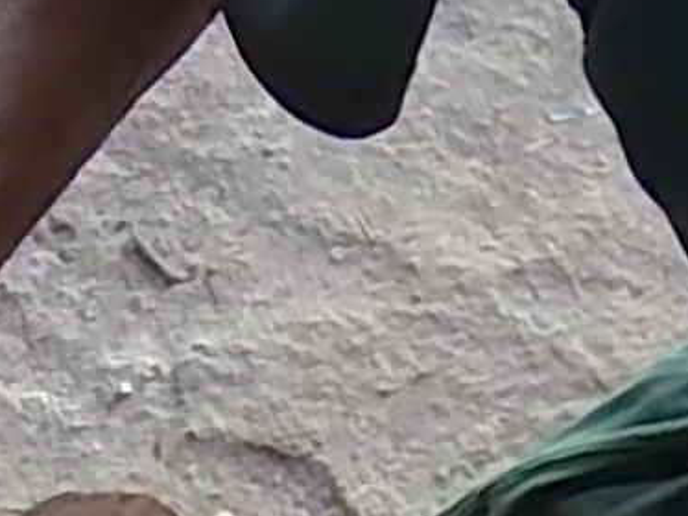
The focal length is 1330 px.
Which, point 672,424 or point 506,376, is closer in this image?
point 672,424

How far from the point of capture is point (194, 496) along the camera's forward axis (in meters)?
0.706

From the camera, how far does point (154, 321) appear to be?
0.763 m

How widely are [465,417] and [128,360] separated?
190 mm

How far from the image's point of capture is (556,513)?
41.0cm

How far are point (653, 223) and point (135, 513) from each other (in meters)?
0.727

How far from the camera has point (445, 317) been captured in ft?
2.604

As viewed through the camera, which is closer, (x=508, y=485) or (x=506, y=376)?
(x=508, y=485)

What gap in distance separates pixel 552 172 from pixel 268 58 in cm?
59.8

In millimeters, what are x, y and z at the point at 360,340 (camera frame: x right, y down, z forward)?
(9, 47, 775)

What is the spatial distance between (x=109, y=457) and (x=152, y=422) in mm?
30

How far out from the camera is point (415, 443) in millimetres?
745

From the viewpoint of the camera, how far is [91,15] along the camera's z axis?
29.6cm

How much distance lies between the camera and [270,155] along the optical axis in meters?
0.844

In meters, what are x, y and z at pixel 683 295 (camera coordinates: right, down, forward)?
(0.203, 0.022, 0.843)

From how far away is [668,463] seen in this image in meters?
0.402

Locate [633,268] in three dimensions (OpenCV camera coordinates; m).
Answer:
(0.175, 0.005, 0.849)

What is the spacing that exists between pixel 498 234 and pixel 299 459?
0.200 metres

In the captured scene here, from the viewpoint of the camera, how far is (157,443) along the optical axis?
2.357 ft

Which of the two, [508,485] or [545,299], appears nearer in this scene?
[508,485]

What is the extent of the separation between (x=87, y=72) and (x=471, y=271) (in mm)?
534
